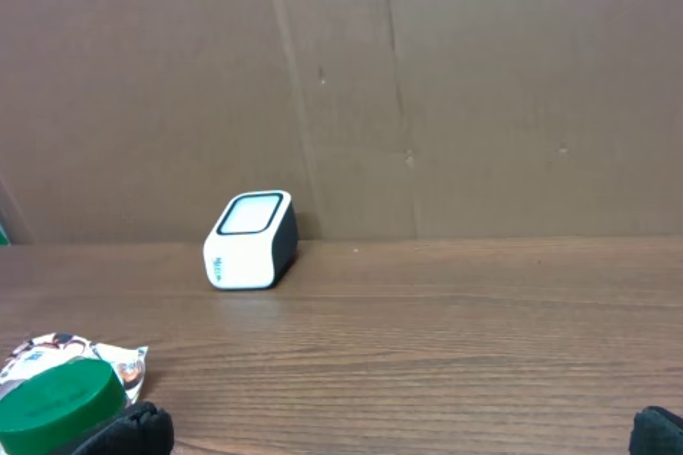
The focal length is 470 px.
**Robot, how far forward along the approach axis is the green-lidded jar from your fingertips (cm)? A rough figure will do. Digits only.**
15

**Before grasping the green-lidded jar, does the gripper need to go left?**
yes

